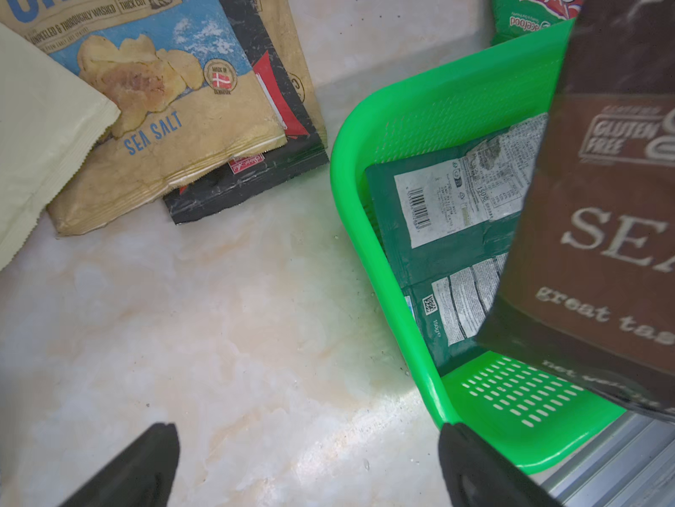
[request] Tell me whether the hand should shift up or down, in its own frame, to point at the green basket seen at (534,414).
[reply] Down
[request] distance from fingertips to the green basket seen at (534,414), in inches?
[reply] Approx. 8.4 in
